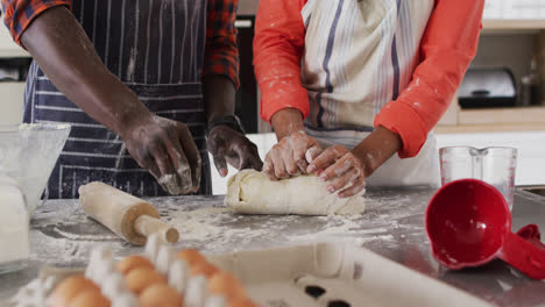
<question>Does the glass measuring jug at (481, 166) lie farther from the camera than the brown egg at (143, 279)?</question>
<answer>yes</answer>
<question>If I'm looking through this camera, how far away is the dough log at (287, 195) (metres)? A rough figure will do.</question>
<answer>about 1.5 m</answer>
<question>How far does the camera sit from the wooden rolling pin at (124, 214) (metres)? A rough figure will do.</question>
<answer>about 1.3 m</answer>
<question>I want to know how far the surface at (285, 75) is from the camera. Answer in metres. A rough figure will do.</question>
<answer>about 1.7 m</answer>
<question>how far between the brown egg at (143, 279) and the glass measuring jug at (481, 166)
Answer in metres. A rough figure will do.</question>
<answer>about 0.7 m</answer>
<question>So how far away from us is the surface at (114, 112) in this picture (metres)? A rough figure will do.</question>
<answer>about 1.4 m</answer>
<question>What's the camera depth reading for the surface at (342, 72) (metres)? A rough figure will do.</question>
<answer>about 1.7 m</answer>
